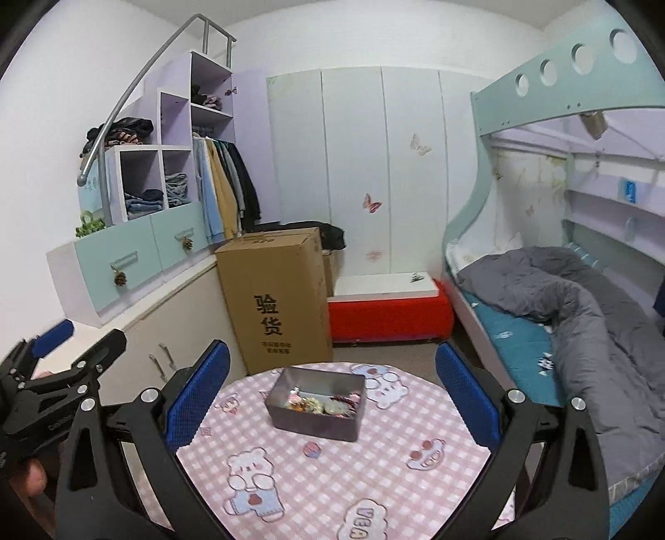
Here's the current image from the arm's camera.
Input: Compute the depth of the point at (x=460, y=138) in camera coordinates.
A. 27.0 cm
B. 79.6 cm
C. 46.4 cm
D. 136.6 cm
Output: D
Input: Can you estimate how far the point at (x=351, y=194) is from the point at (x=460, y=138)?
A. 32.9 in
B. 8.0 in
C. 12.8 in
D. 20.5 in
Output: A
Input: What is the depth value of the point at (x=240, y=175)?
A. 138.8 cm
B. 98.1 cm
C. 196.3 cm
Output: A
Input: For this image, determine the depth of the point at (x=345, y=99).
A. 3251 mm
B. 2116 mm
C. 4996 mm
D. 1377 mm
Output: D
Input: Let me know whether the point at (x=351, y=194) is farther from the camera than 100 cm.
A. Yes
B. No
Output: A
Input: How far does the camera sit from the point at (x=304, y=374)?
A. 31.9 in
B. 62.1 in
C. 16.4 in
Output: C
